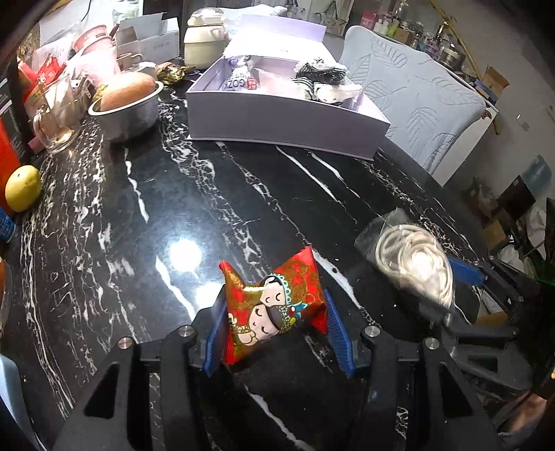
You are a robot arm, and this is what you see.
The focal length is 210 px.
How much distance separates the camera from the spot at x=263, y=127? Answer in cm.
The depth is 20.1 cm.

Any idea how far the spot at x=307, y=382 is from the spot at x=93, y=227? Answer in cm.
Best guess: 20.3 cm.

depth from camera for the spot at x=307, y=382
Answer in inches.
4.2 in or so.

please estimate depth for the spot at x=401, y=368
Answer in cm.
6.0 cm, roughly.

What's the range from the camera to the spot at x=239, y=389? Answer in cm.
Around 9.9 cm.

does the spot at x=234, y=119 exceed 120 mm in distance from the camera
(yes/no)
yes

